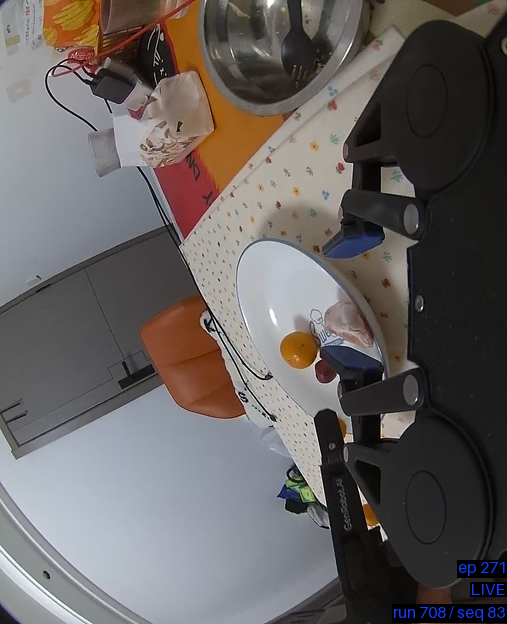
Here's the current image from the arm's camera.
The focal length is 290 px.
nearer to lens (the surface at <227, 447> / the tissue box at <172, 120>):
The tissue box at <172, 120>
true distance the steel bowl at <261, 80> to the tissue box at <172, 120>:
0.146 meters
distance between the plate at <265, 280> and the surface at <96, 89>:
0.405 meters
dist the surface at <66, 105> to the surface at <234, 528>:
2.449 meters
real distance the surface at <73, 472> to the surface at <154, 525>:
0.647 meters
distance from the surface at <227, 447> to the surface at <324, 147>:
1.900 meters
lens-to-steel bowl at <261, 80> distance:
0.159 meters
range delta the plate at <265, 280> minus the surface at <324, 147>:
0.121 meters
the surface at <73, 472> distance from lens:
1.328 meters
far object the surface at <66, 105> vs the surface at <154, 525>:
The surface at <154, 525>
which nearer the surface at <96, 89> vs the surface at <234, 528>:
The surface at <96, 89>
